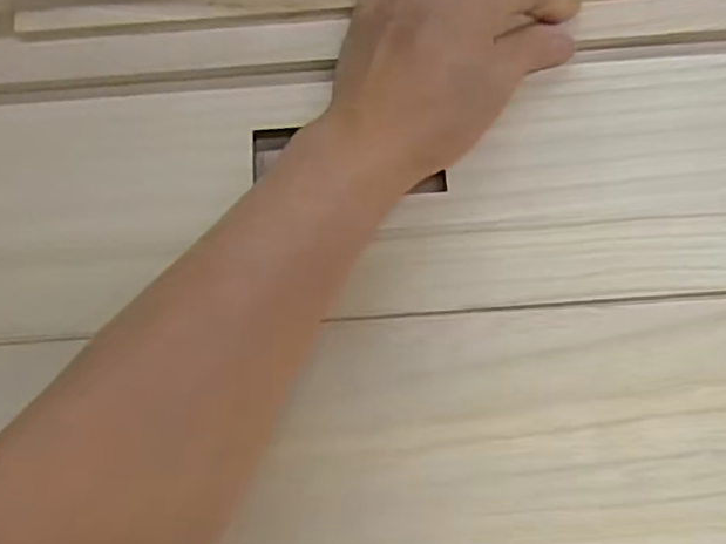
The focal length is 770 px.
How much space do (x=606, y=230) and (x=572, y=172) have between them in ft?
0.102

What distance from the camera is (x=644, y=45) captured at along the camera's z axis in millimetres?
368

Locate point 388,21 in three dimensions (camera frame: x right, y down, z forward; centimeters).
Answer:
(1.1, -10.5, 32.2)

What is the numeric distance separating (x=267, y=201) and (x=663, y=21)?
22.0 centimetres

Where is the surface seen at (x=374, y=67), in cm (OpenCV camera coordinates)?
(0.5, -8.4, 31.6)

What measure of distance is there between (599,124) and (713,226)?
0.227ft

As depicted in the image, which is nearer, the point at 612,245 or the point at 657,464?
the point at 657,464

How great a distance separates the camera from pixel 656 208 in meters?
0.346

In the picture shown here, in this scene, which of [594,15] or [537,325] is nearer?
[537,325]

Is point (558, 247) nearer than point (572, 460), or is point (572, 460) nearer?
point (572, 460)

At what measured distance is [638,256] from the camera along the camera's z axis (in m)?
0.339

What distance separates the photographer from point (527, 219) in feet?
1.124

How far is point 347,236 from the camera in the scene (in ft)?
0.956

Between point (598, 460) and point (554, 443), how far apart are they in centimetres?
1.8

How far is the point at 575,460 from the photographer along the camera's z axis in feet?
1.005

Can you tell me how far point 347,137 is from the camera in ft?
0.985

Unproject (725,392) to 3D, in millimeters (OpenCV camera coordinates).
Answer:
(147, 49, 308)

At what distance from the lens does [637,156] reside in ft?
1.160

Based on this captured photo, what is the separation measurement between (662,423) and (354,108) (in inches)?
6.99

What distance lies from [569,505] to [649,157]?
0.163 meters

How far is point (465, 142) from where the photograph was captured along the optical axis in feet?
1.076
